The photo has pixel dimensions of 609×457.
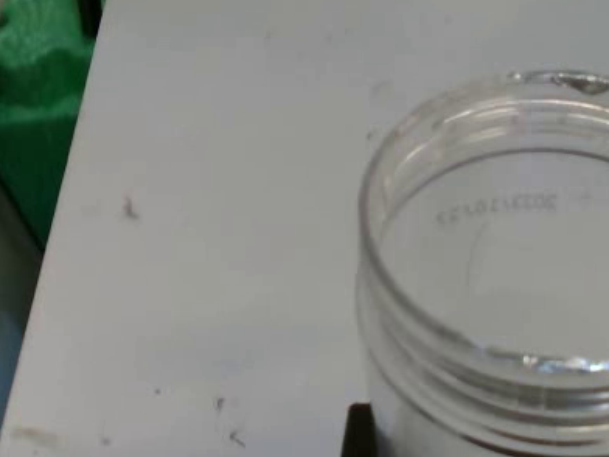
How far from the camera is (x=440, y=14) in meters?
0.532

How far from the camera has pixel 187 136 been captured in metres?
0.497

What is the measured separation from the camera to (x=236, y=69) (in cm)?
53.2

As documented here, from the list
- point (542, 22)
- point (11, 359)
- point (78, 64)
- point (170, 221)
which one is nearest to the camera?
point (170, 221)

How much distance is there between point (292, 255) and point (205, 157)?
9.0cm

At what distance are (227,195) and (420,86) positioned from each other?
117 mm

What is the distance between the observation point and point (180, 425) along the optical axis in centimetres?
36.6

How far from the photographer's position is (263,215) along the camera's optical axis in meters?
0.443

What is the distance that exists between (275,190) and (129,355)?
0.357ft

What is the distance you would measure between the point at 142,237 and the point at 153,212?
1.7 cm

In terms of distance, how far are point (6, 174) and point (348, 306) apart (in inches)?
16.96

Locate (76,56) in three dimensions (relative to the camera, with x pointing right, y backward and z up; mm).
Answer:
(-160, -685, 121)

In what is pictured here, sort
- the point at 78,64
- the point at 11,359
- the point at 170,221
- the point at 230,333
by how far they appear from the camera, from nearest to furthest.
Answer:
the point at 230,333
the point at 170,221
the point at 78,64
the point at 11,359

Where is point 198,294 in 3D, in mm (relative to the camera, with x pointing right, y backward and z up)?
(-47, -415, -29)

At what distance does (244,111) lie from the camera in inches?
19.79

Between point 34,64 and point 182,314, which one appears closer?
point 182,314

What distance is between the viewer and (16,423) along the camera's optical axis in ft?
1.257

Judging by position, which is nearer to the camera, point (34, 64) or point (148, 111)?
point (148, 111)

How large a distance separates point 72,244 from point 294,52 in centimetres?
16.9

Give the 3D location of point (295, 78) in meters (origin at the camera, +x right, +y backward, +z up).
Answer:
(-0.004, -0.515, 0.081)

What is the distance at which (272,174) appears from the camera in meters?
0.462

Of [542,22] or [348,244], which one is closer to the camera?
[348,244]

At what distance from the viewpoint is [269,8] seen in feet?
1.868
